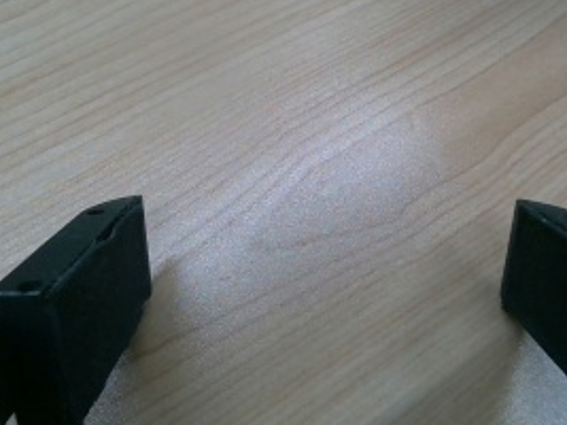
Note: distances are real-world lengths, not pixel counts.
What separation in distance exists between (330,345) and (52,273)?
0.064 m

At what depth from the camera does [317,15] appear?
0.153 m

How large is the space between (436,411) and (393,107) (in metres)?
0.083

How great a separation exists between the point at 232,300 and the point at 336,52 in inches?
3.38

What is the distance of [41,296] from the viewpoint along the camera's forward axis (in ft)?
0.203

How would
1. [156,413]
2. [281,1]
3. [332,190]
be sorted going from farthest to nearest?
[281,1] > [332,190] > [156,413]

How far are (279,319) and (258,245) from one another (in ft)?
0.064

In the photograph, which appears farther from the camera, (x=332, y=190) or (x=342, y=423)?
(x=332, y=190)

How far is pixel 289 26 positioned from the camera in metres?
0.150

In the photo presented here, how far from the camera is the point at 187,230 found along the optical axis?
0.118 m

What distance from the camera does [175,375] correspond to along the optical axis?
0.337 feet

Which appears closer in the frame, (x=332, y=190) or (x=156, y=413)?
(x=156, y=413)

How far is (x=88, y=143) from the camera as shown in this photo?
12.6cm

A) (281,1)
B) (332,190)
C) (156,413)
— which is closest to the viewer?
(156,413)

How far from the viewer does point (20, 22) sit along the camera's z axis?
14.5cm

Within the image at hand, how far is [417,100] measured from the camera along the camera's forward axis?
0.457 feet

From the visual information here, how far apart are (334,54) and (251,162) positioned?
48mm

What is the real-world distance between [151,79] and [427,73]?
0.086 meters

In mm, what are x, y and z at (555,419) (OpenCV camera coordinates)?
(60, 46, 103)

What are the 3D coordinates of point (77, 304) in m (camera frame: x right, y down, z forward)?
(-0.031, 0.014, 0.069)

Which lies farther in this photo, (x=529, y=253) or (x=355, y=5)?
(x=355, y=5)

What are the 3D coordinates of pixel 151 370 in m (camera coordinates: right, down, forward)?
(-0.029, 0.035, 0.103)

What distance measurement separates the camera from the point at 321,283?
113 mm
